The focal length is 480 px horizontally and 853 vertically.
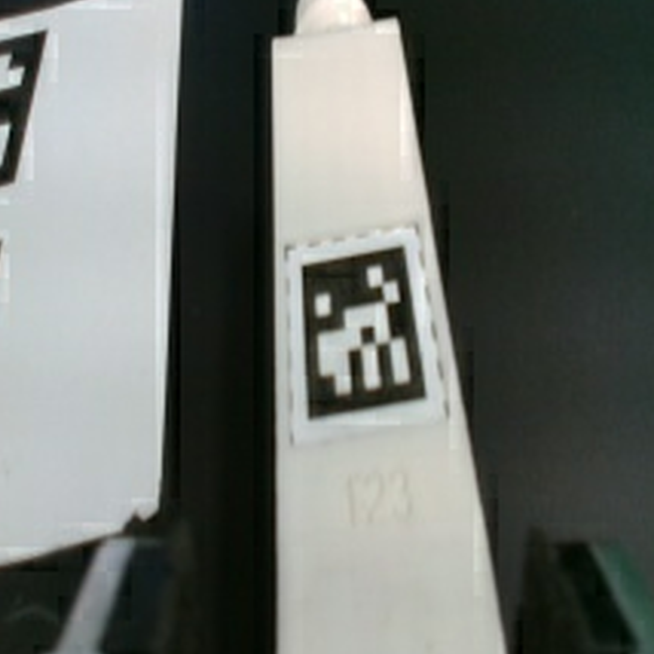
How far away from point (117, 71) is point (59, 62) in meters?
0.02

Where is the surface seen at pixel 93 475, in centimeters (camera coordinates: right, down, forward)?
(-5.3, 1.9, 11.2)

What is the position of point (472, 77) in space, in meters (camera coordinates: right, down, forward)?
(0.046, -0.045, 0.153)

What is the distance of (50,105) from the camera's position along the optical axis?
0.16 m

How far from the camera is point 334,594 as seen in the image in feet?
0.22

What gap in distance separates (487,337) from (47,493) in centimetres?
10.5

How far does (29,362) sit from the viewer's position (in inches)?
4.89

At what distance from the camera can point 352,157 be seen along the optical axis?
0.10 meters

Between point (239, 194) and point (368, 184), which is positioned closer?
point (368, 184)

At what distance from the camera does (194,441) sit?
0.371ft

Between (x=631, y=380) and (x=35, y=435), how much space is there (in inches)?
5.51

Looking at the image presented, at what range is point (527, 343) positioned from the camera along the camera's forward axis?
0.12m

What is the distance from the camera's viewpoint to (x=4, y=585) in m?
0.10

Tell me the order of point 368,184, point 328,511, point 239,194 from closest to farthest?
1. point 328,511
2. point 368,184
3. point 239,194

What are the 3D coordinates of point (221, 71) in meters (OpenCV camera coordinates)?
(-0.035, -0.048, 0.162)

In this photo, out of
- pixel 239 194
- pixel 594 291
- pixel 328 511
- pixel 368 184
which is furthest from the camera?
pixel 239 194

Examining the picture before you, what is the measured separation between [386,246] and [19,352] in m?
0.10

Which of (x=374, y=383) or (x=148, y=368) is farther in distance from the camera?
(x=148, y=368)

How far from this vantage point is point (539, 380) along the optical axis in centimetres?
11.3

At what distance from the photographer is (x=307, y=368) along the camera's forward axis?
0.270ft

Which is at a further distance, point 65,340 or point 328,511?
point 65,340

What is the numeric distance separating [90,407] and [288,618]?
74 mm

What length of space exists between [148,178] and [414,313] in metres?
0.10
